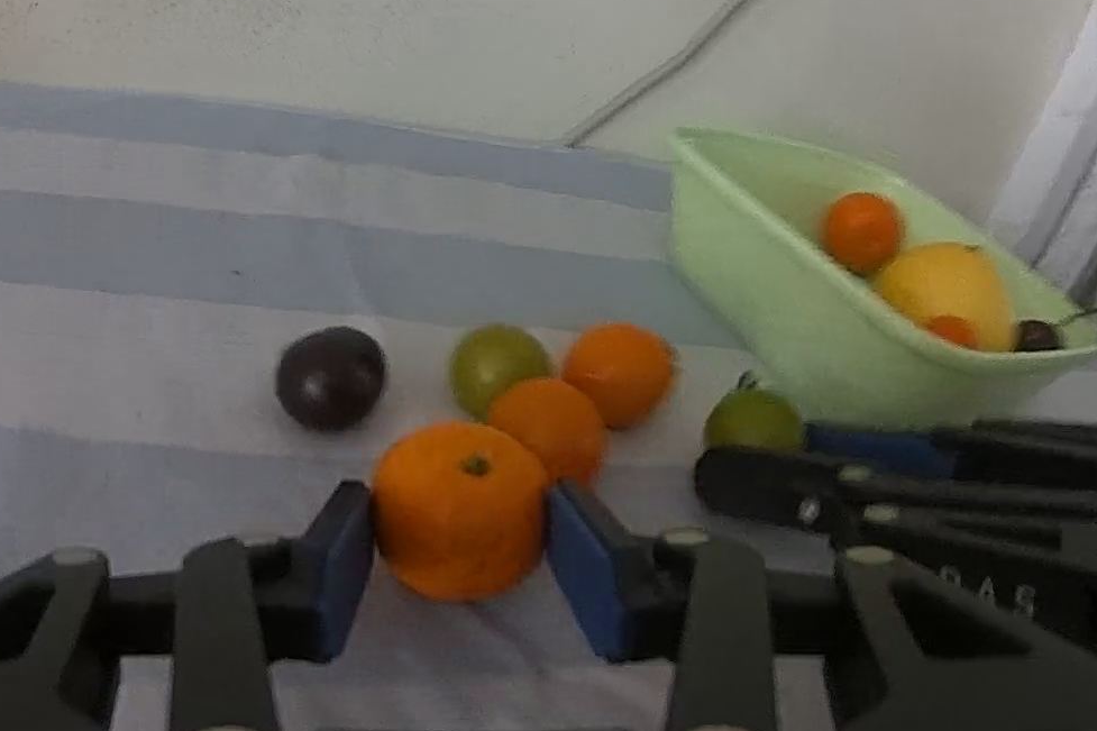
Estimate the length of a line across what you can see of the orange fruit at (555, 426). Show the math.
Actual size ≈ 2.8 cm
Opposite edges: (511, 387), (600, 465)
Size in the image = √((600 − 511)² + (465 − 387)²) = 118 px
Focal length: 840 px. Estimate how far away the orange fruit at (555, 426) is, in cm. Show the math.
Depth = focal length × actual size / size in the image = 840 × 2.8 / 118 = 19.9 cm
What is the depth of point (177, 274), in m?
0.244
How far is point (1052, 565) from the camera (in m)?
0.108
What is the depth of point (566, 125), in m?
0.460
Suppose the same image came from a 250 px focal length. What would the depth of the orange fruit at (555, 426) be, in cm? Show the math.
Depth = focal length × actual size / size in the image = 250 × 2.8 / 118 = 5.9 cm
